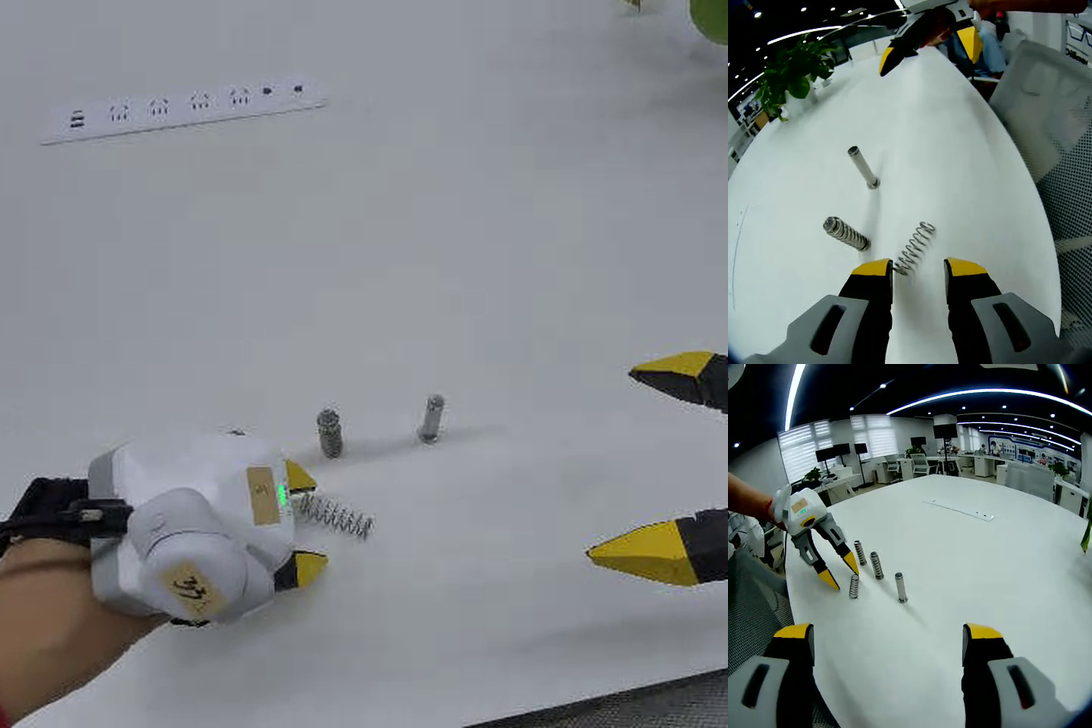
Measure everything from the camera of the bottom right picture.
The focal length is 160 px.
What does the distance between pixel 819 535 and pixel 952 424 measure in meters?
3.657

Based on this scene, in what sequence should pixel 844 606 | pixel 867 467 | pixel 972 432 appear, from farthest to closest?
pixel 972 432 > pixel 867 467 > pixel 844 606

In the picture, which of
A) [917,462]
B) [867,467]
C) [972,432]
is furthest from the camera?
[972,432]

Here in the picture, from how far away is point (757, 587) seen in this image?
0.721 ft

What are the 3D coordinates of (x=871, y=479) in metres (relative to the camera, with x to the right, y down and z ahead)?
(-1.208, -2.205, 4.845)

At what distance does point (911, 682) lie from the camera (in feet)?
0.469

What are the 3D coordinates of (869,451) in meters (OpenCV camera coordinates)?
(-1.194, -3.129, 4.436)

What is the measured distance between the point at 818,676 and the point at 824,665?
2.1cm

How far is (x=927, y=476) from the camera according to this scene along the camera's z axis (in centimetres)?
119.6

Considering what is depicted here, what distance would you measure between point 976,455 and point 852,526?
559.4 cm

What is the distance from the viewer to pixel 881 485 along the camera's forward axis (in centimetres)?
456.6

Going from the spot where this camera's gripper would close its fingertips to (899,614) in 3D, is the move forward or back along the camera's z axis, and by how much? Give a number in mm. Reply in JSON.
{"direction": "forward", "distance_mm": 114}

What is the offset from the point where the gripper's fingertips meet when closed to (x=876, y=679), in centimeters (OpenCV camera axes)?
(-2.4, 10.3, 2.5)

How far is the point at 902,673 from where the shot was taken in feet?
0.507

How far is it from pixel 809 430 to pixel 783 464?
1266 millimetres

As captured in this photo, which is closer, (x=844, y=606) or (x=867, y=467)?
(x=844, y=606)

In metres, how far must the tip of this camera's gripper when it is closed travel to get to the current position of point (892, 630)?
0.107

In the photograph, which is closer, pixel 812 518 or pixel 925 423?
pixel 812 518

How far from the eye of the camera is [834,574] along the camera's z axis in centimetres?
32.8

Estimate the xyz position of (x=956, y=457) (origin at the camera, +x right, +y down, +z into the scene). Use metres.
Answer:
(1.289, -2.305, 3.626)

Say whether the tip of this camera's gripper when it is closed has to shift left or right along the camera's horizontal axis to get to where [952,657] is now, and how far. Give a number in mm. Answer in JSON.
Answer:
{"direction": "right", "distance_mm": 73}

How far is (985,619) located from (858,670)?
0.198m

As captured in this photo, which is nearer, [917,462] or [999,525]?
[999,525]

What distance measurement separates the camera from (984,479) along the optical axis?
14.193 ft

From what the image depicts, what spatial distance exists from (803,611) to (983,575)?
0.356 metres

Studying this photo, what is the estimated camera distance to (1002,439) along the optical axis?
5.161 m

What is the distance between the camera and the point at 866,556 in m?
0.376
